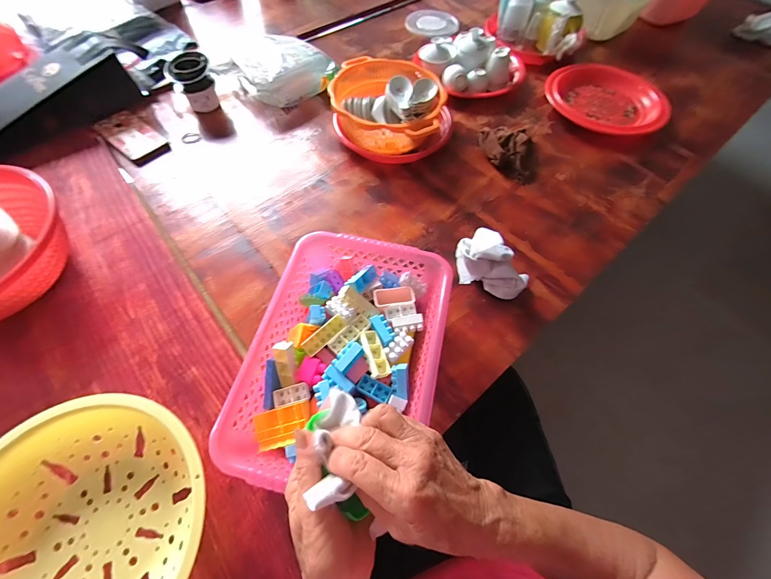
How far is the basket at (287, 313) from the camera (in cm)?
41.5
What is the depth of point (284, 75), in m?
0.704
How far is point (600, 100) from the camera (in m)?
0.682
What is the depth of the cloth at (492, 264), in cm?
49.2
